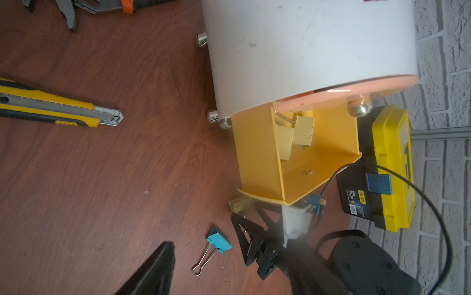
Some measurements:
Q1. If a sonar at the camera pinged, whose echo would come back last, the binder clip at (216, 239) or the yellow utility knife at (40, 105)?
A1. the binder clip

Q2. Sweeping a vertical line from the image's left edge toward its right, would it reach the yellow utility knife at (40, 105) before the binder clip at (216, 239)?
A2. yes

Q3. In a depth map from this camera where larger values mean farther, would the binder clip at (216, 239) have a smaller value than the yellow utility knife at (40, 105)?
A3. no

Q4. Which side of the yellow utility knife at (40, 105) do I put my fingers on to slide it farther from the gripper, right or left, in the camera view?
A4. right

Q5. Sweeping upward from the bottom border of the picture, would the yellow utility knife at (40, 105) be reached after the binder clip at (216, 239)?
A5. yes

